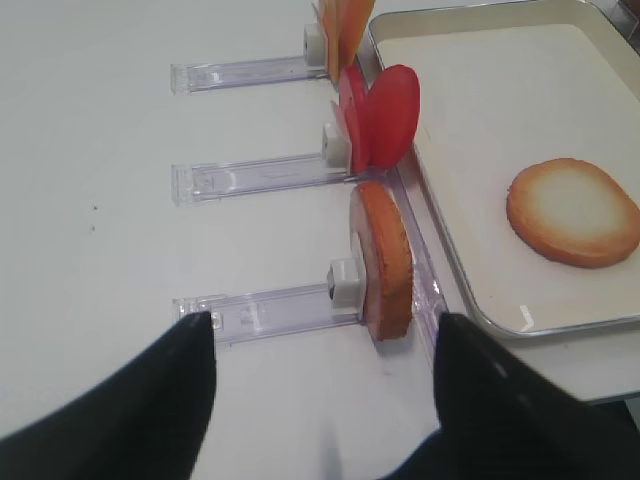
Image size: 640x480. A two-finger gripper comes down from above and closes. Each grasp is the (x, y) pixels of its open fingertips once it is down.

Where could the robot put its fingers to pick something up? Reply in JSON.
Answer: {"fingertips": [[328, 112], [430, 122]]}

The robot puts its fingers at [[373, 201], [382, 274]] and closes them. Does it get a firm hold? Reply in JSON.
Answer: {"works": false, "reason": "finger_hits_object"}

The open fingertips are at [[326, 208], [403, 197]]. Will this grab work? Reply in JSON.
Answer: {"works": true}

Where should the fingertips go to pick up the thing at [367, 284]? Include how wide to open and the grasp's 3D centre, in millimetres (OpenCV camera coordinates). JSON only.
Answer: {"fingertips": [[317, 221], [440, 256]], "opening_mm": 77, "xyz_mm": [34, 13, 296]}

